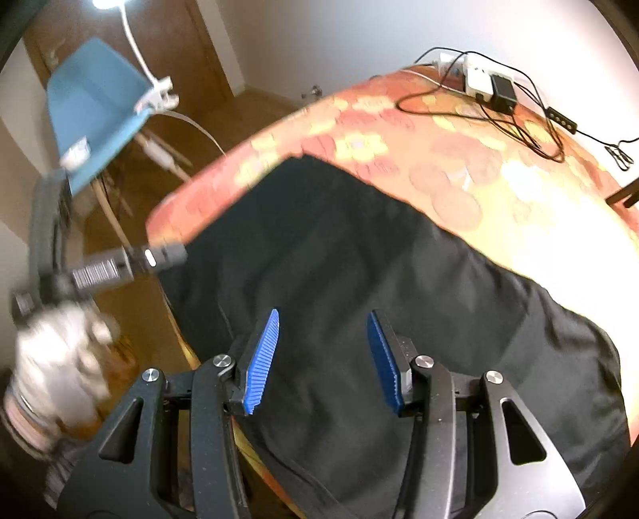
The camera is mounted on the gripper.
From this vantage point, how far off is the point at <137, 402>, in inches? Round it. 2
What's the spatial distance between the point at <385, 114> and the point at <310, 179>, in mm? 167
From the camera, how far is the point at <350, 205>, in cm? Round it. 22
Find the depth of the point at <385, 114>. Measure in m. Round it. 0.30
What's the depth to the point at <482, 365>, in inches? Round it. 5
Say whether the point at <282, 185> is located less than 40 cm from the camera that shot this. yes
